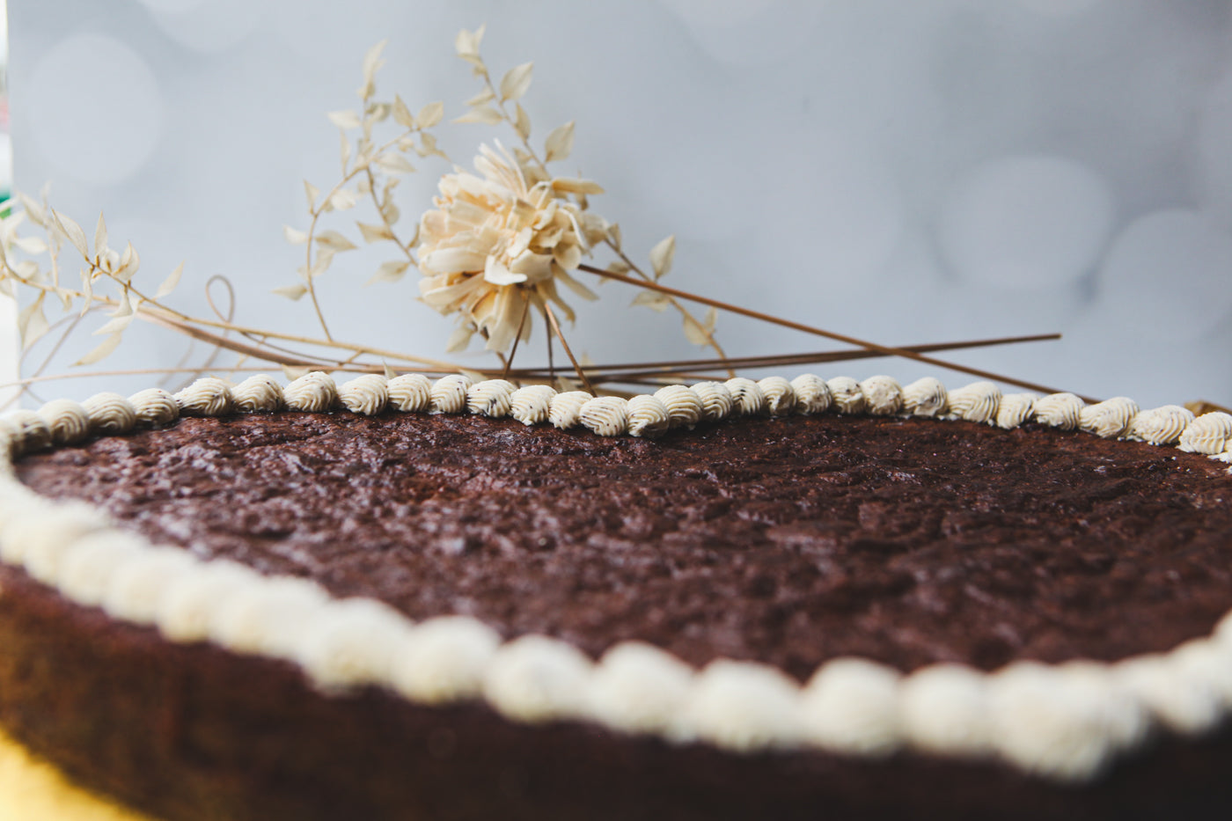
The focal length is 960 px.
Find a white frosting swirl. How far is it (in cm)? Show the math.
Location: (1052, 722)
Edge pixels: (989, 683), (1111, 757)
Span in pixels = sqrt((1111 - 989)**2 + (757 - 683)**2) = 143 px
Actual span ~ 2.0 cm
Distance from the camera = focal length * actual span / span in pixels = 960 * 2.0 / 143 = 13.4 cm
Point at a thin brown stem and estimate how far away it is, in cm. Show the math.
Location: (825, 333)
Edge pixels: (578, 267), (1096, 399)
Span in pixels = sqrt((1096 - 578)**2 + (399 - 267)**2) = 535 px
Actual span ~ 15.2 cm
Distance from the camera = focal length * actual span / span in pixels = 960 * 15.2 / 535 = 27.3 cm
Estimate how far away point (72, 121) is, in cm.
38.4
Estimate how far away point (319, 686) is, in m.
0.142
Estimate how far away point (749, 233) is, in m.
0.366
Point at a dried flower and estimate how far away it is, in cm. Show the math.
Location: (504, 245)
Edge pixels: (452, 345), (553, 178)
Span in pixels = sqrt((553 - 452)**2 + (345 - 178)**2) = 195 px
Actual span ~ 5.3 cm
Distance from the camera = focal length * actual span / span in pixels = 960 * 5.3 / 195 = 26.1 cm
